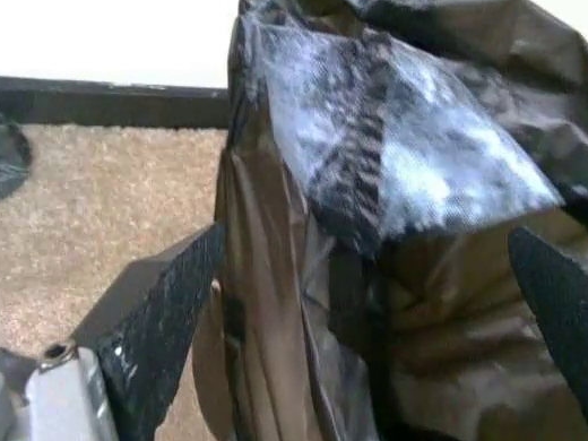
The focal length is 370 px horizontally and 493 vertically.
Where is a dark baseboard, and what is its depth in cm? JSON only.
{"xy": [100, 101], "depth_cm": 39.1}
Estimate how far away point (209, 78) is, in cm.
41.1
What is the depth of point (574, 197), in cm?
16.1
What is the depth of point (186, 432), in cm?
35.7
